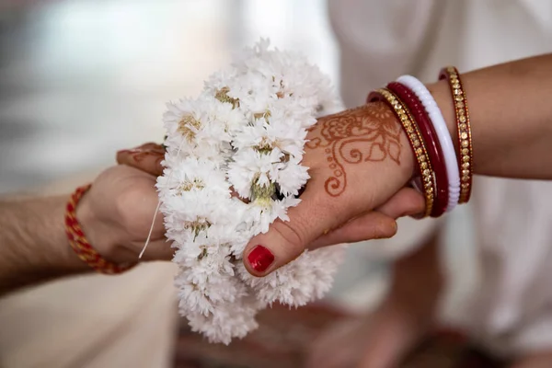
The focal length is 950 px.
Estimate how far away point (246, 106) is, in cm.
45.6
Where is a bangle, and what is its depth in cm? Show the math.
Position in the image: (462, 131)
Endpoints: (453, 66), (468, 201)
Span in the image = √((468 - 453)² + (201 - 66)²) = 136 px
Physical span ≈ 6.8 cm
Depth = focal length · physical span / span in the image = 950 · 6.8 / 136 = 47.5 cm
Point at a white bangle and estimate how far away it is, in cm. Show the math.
Position in the image: (440, 135)
Endpoints: (411, 75), (457, 203)
Span in the image = √((457 - 411)² + (203 - 75)²) = 136 px
Physical span ≈ 6.8 cm
Depth = focal length · physical span / span in the image = 950 · 6.8 / 136 = 47.5 cm
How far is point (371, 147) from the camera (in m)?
0.474
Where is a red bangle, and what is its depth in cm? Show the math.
Position in the image: (429, 143)
Endpoints: (399, 83), (445, 210)
Span in the image = √((445 - 399)² + (210 - 83)²) = 135 px
Physical span ≈ 6.7 cm
Depth = focal length · physical span / span in the image = 950 · 6.7 / 135 = 47.1 cm
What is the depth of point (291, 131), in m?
0.448
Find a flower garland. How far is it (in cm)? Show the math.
Position in the image: (240, 189)
Endpoints: (221, 340), (262, 40)
Span in the image = √((262 - 221)² + (340 - 40)²) = 303 px
Physical span ≈ 14.4 cm
Depth = focal length · physical span / span in the image = 950 · 14.4 / 303 = 45.1 cm
